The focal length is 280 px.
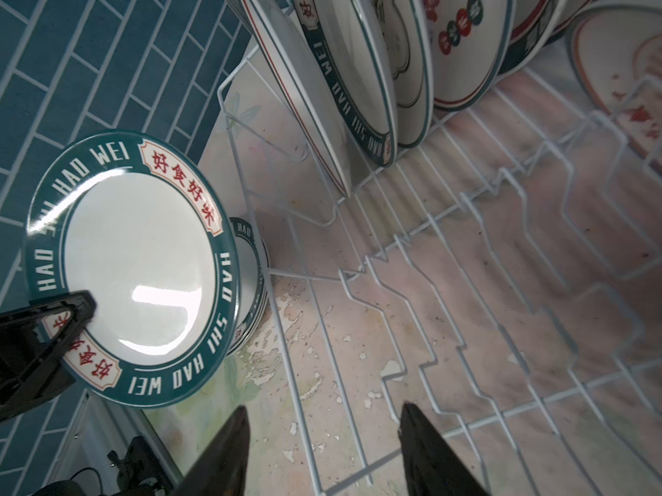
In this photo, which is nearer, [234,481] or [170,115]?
[234,481]

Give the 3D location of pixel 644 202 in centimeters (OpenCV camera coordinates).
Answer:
(22.5, -3.1, 21.1)

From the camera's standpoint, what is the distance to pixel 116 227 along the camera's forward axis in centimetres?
20.1

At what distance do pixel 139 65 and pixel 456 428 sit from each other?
664 mm

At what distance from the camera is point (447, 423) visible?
23.0cm

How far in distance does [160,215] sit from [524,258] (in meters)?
0.28

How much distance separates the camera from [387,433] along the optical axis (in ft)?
0.82

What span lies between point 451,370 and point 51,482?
77.8cm

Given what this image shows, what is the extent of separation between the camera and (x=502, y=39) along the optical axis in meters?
0.20

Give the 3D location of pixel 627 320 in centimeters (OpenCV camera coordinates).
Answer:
(20.3, 4.6, 19.7)

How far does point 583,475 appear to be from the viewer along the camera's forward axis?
18.2cm

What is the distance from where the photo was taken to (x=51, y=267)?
0.20 meters

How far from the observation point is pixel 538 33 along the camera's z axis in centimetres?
21.0

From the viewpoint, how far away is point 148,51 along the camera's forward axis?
1.615 feet

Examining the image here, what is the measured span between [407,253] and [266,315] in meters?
0.19

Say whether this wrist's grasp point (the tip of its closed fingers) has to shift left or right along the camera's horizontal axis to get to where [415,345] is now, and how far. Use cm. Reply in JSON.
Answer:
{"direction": "right", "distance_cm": 8.2}

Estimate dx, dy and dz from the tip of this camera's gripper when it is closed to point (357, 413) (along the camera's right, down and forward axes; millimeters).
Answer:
(30, 96, 175)

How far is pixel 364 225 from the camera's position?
1.055 ft

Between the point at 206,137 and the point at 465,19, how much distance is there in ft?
1.75

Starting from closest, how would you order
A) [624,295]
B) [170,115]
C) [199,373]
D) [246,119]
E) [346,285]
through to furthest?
1. [199,373]
2. [624,295]
3. [346,285]
4. [246,119]
5. [170,115]

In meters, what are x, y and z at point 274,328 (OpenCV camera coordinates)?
(-0.071, 0.096, 0.345)

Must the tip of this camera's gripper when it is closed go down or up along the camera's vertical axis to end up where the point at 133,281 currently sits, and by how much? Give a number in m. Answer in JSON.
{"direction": "up", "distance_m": 0.030}

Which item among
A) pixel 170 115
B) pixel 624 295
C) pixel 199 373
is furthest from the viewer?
pixel 170 115

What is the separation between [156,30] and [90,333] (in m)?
0.53

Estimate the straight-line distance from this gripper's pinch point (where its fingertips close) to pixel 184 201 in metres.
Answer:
0.15

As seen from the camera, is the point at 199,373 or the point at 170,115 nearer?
the point at 199,373

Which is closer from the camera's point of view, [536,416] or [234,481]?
[234,481]
